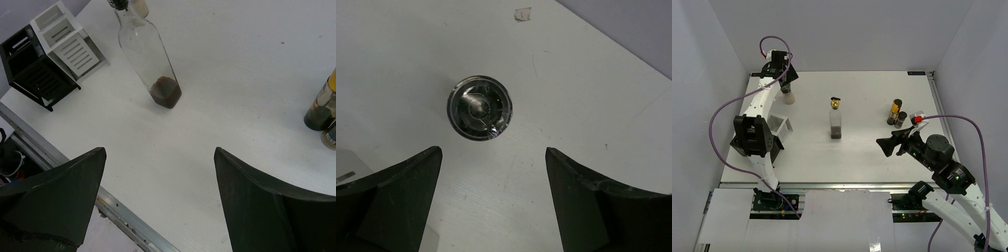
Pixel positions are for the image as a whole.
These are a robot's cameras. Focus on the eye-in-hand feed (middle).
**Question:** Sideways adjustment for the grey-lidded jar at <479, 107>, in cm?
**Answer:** Just about 1.5 centimetres left.

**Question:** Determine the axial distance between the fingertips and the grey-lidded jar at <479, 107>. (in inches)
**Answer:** Approximately 2.3 inches.

